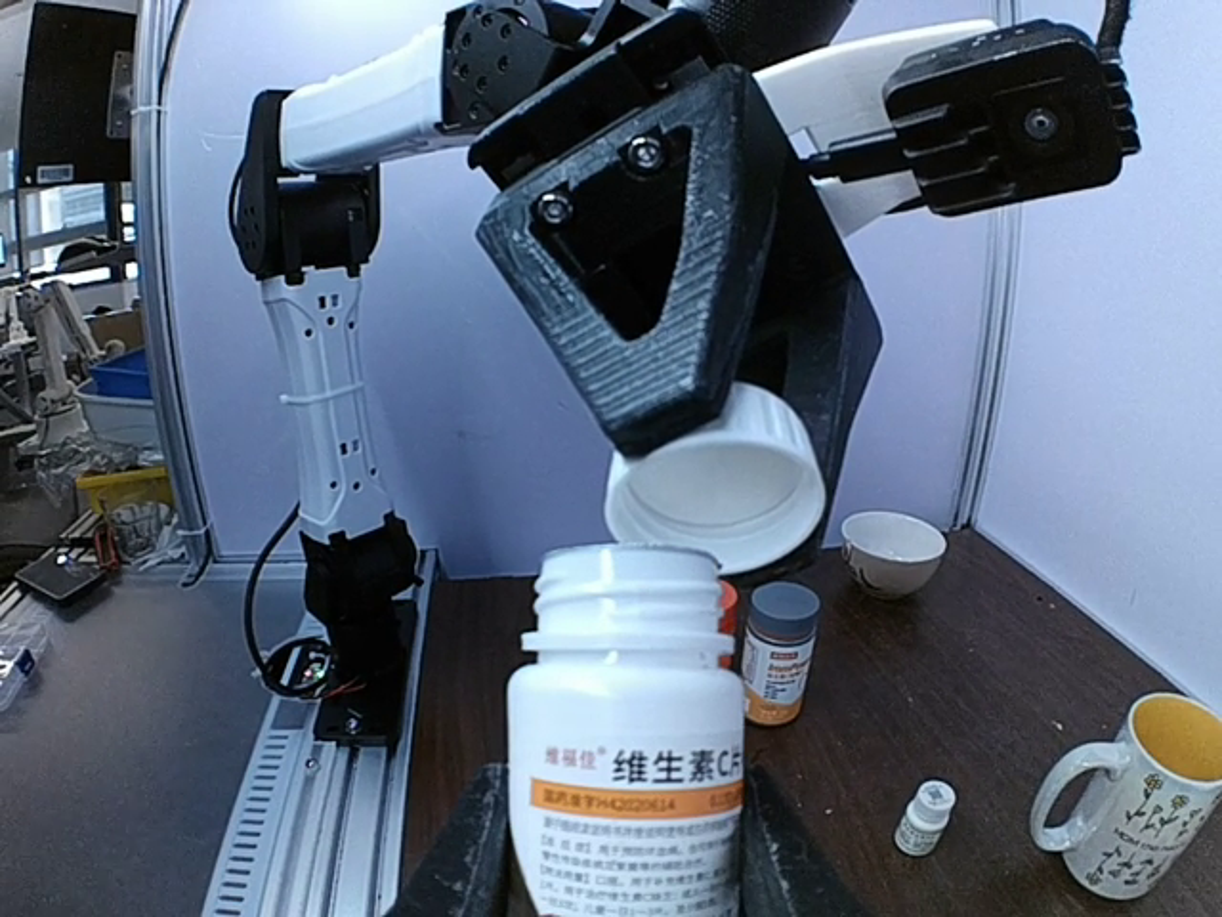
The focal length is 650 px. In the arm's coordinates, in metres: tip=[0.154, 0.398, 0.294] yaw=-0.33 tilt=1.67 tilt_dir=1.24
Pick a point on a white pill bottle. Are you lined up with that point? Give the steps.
White pill bottle: at (625, 711)
Where the gripper would land, going straight down: (630, 801)
Offset right in the image ≈ -0.001 m
Offset up in the image ≈ -0.013 m (measured in the arm's xy plane; from this camera angle, the point appears above the landing spot)
Image right, in the arm's axes = (cos(yaw), sin(yaw)) = (cos(-0.33), sin(-0.33)) = (0.946, -0.324)
Image up, in the arm's axes = (-sin(yaw), cos(yaw)) = (0.324, 0.946)
Move = offset right · image right + offset up · image up = -0.001 · (0.946, -0.324) + (-0.013) · (0.324, 0.946) = (-0.005, -0.012) m
Target = tip + move = (0.154, 0.398) + (-0.005, -0.012) = (0.149, 0.386) m
Length of the move = √((-0.005)² + (-0.012)²) = 0.013 m
Lined up (within 0.02 m)? 0.013 < 0.02, so yes
